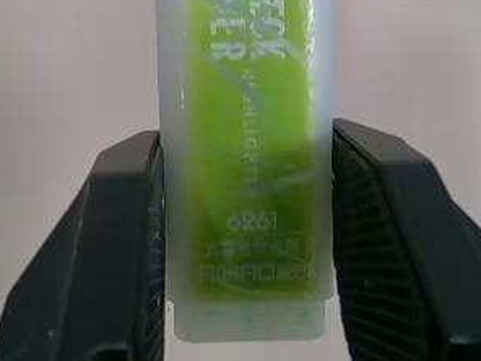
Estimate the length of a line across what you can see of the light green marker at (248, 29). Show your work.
Physical span ≈ 2.3 cm
Edges: (159, 32), (331, 28)
Apparent span = √((331 - 159)² + (32 - 28)²) = 172 px
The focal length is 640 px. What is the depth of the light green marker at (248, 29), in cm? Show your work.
Depth = focal length × physical span / apparent span = 640 × 2.3 / 172 = 8.6 cm
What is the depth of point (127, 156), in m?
0.08
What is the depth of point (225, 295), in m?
0.09
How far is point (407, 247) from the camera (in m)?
0.06
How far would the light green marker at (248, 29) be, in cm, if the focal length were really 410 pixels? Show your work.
Depth = focal length × physical span / apparent span = 410 × 2.3 / 172 = 5.5 cm
